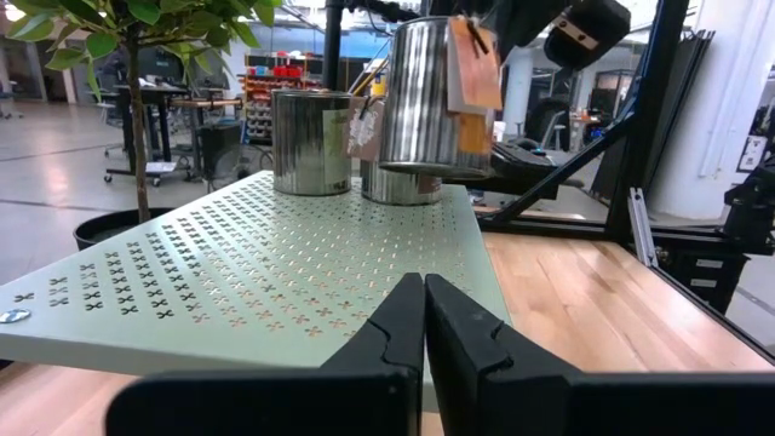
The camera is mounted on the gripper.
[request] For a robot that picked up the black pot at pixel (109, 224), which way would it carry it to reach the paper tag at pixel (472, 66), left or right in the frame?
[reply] right
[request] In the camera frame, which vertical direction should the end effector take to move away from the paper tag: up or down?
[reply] down
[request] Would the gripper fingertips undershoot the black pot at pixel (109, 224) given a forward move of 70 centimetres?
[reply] no
